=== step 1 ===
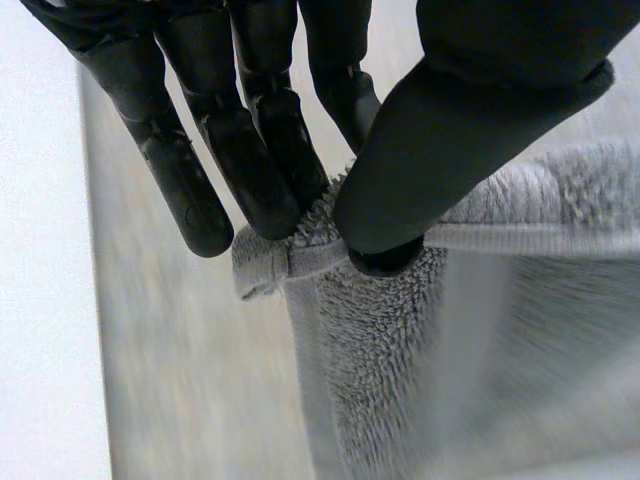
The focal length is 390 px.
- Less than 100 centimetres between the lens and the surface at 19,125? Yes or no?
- Yes.
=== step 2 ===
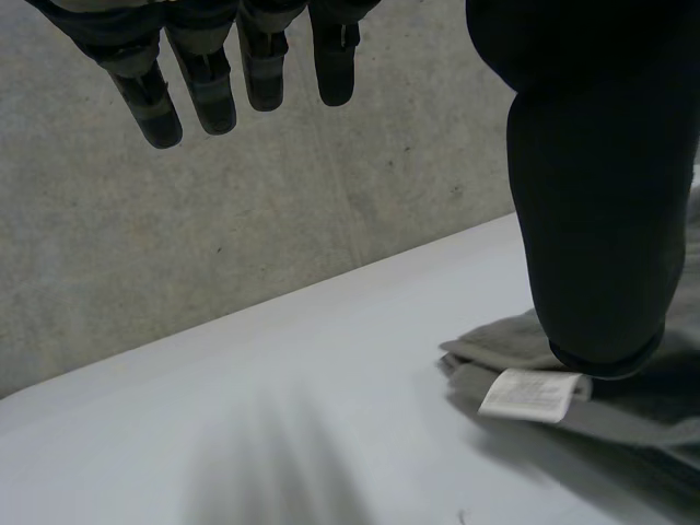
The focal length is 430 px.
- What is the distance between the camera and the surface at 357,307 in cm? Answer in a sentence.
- The estimated depth of the surface at 357,307 from the camera is 52.9 centimetres.
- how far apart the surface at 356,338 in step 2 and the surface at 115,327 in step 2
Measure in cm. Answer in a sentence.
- distance from the surface at 356,338 in step 2 to the surface at 115,327 in step 2 is roughly 39.3 centimetres
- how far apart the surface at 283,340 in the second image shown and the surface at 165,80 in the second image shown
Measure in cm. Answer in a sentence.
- distance from the surface at 283,340 in the second image shown to the surface at 165,80 in the second image shown is roughly 40.2 centimetres
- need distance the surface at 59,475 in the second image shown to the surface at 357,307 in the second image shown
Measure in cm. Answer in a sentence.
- A string stretched from the surface at 59,475 in the second image shown to the surface at 357,307 in the second image shown would measure 32.7 centimetres.
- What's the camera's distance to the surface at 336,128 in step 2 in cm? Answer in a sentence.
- The distance between the lens and the surface at 336,128 in step 2 is 68.3 centimetres.
